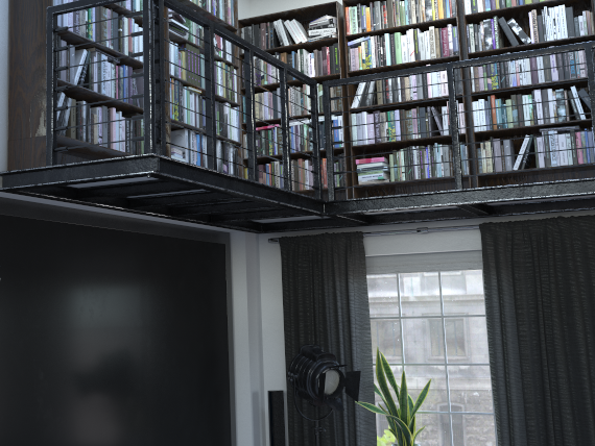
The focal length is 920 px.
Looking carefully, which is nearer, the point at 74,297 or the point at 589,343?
the point at 74,297

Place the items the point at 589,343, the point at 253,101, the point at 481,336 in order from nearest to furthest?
the point at 253,101 → the point at 589,343 → the point at 481,336

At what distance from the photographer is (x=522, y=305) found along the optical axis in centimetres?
655

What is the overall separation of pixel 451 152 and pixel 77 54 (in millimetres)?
2888

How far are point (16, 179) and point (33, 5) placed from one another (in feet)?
3.06

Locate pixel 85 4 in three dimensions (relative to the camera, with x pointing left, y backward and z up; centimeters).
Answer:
(105, -447, 109)

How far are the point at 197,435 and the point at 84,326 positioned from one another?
156 centimetres

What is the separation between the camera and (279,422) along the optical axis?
707 centimetres

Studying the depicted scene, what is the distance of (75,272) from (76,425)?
2.85ft

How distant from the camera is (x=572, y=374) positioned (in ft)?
21.1

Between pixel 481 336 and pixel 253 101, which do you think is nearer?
pixel 253 101

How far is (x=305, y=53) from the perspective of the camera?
719 centimetres

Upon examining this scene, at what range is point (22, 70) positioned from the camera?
4.67 metres

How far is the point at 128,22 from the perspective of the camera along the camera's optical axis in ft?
17.6

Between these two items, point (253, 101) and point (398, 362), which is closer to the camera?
point (253, 101)

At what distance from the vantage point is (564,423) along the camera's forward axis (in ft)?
21.0

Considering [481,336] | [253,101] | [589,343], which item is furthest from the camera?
[481,336]

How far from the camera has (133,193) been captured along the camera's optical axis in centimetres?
497

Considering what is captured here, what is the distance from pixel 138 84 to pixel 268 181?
1.93 meters

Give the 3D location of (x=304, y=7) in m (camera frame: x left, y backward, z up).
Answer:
(-0.06, -7.17, 1.68)

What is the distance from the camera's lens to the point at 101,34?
509cm

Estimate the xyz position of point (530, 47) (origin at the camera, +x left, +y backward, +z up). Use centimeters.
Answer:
(-162, -655, 123)

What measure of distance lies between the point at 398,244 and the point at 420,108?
1029 mm
